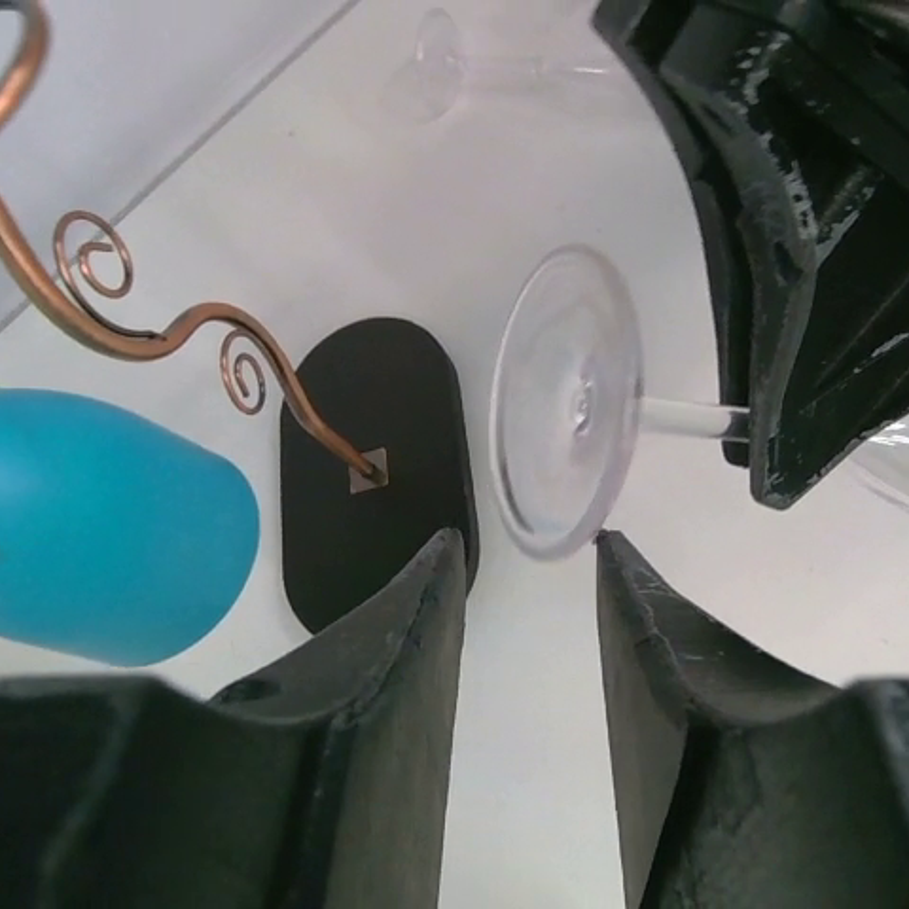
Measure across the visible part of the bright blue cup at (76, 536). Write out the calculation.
Real size ≈ 7.5 cm
Opposite edges: (49, 646), (110, 405)
Size in pixels = √((110 − 49)² + (646 − 405)²) = 249 px
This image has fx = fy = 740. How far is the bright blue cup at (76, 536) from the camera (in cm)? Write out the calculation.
Depth = focal length × real size / size in pixels = 740 × 7.5 / 249 = 22.3 cm
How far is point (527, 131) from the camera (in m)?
0.545
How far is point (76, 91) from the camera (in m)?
0.583
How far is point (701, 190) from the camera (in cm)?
15.6
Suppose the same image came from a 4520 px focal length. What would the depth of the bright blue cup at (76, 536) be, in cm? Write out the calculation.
Depth = focal length × real size / size in pixels = 4520 × 7.5 / 249 = 136.1 cm
